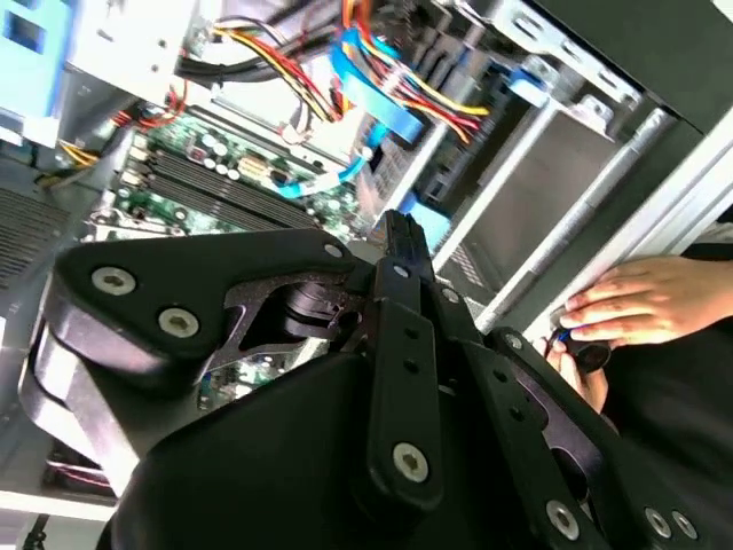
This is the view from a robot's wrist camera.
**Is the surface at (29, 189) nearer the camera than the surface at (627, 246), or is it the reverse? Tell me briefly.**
The surface at (29, 189) is in front.

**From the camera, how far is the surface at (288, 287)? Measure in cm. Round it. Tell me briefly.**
About 11cm from the camera.

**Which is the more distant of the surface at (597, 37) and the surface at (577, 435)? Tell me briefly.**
The surface at (597, 37), I'd say.

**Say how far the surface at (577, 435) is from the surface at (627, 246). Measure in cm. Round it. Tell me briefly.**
That's roughly 43cm.

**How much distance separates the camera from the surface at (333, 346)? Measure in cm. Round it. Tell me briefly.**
It's about 12cm away.

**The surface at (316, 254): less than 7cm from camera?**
No

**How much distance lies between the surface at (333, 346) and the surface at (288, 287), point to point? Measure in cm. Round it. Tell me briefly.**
It's about 2cm.

